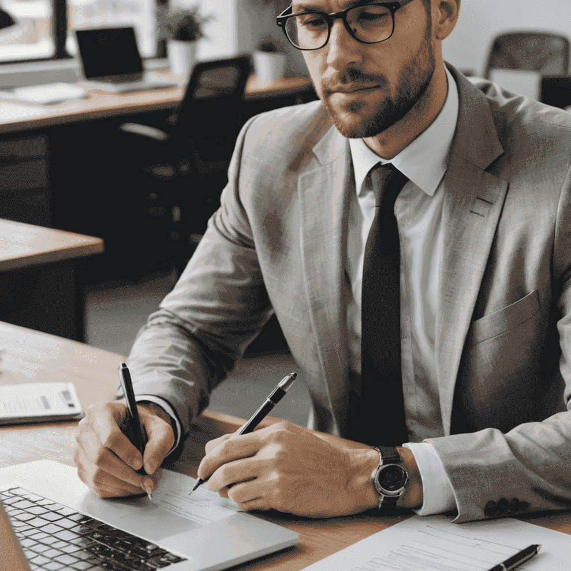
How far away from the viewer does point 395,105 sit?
55.2 inches

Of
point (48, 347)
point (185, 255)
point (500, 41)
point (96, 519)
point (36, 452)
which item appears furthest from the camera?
point (500, 41)

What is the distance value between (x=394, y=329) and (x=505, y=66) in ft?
15.3

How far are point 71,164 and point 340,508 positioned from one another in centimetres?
430

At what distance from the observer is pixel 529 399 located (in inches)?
55.4

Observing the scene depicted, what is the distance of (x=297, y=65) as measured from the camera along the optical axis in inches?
241

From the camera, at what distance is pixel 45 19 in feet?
18.1

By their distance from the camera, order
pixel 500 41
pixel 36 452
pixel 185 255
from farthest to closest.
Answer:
1. pixel 500 41
2. pixel 185 255
3. pixel 36 452

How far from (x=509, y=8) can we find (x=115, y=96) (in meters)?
2.45

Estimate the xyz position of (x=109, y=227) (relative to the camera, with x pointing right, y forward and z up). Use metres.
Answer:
(-0.90, 5.39, 0.30)

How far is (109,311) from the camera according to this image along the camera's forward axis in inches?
181

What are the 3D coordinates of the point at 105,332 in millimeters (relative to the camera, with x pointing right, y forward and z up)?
(-722, 4242, -189)

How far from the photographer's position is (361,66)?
1.37m

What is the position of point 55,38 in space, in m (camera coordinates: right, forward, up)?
(-1.21, 5.54, 1.30)

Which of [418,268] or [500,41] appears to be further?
[500,41]

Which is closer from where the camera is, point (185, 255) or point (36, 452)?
point (36, 452)

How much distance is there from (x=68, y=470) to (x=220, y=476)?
0.72ft

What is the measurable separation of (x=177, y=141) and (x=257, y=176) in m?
2.96

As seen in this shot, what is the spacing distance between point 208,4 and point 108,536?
519 centimetres

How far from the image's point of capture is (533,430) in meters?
1.19

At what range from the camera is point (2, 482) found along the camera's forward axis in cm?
121

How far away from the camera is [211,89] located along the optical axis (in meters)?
4.57
